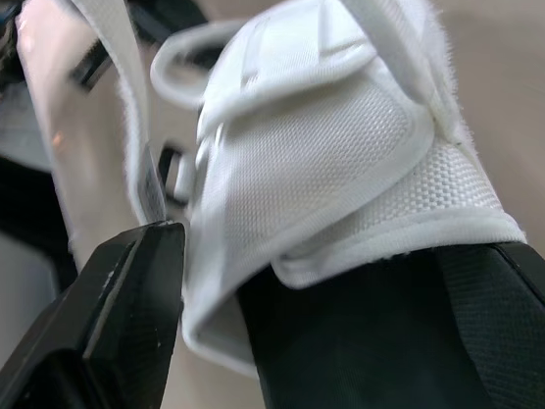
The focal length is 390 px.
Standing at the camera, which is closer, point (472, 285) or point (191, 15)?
point (472, 285)

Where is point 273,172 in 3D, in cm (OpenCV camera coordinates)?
(0.0, -0.8, 9.0)

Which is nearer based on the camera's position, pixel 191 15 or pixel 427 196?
pixel 427 196

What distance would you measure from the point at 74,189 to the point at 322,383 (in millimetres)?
270

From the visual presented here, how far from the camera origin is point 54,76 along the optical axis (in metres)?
0.363

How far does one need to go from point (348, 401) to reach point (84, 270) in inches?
2.49

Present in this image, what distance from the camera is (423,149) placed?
7.8cm

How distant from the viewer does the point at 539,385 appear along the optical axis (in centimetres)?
6.3

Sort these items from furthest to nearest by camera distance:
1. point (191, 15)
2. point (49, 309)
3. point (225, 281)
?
point (191, 15), point (225, 281), point (49, 309)

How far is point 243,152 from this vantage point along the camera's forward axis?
0.099m

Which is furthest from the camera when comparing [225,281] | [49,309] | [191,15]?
[191,15]

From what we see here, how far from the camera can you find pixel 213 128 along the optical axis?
11.0 cm

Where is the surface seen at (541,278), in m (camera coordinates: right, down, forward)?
(0.046, 0.013, 0.065)

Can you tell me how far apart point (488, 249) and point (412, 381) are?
33 mm

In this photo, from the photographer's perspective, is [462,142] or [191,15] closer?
[462,142]

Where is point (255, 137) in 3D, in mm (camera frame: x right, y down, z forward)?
(-4, -17, 99)

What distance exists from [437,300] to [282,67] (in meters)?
0.067

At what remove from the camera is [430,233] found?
0.071m

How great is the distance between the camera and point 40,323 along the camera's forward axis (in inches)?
2.38

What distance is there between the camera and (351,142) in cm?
8.5

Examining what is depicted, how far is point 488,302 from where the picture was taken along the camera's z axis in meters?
0.073

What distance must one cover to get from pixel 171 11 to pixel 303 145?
0.119 m

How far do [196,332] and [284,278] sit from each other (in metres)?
0.027
